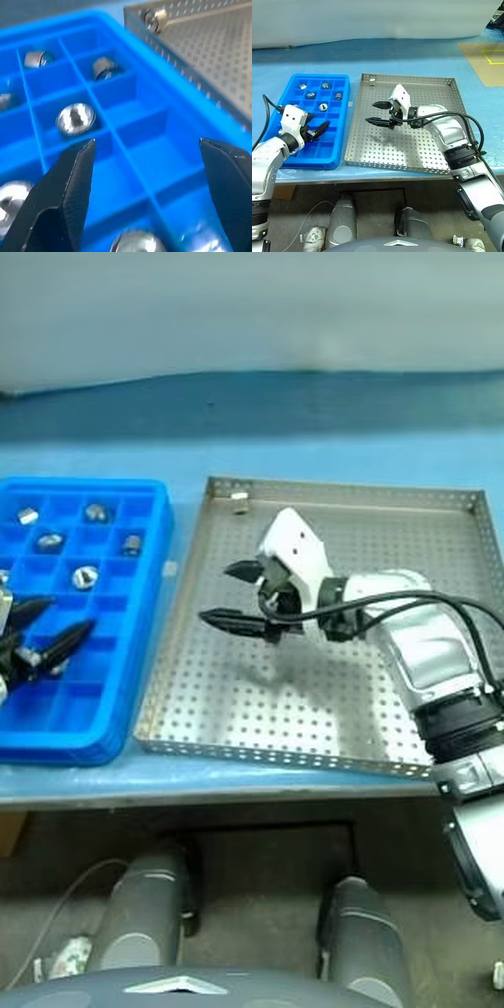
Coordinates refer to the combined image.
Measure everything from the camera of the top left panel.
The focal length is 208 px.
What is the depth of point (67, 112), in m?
0.18
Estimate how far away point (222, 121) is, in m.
0.12
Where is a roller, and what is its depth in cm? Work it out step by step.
Location: (136, 242)
Edge pixels: (115, 240), (161, 240)
Apparent size = 161 - 115 = 46 px
Real size ≈ 2.4 cm
Depth = focal length · real size / apparent size = 208 · 2.4 / 46 = 10.9 cm
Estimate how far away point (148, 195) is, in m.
0.12
